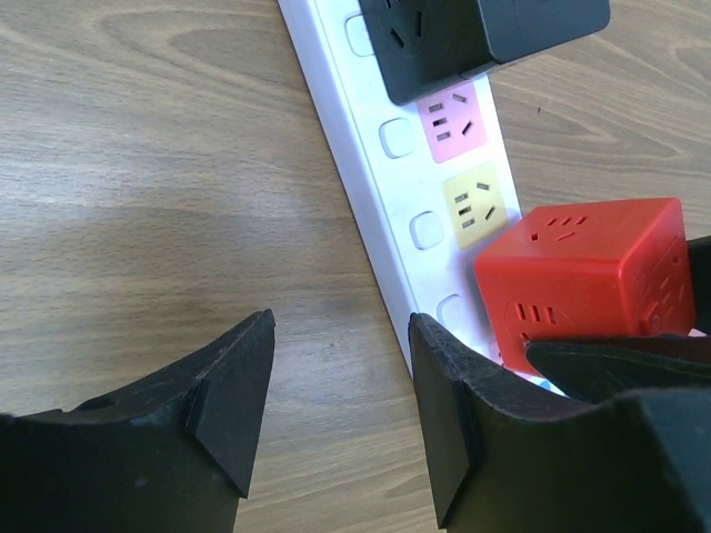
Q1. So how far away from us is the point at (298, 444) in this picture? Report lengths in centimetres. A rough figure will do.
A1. about 21 centimetres

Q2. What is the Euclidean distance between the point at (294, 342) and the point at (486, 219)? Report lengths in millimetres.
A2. about 107 millimetres

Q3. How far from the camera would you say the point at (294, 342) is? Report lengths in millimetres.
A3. about 201 millimetres

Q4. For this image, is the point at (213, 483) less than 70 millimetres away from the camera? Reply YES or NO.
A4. NO

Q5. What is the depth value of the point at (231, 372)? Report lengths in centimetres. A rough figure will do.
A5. about 10 centimetres

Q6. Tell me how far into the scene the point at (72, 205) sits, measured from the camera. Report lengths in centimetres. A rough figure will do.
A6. about 16 centimetres

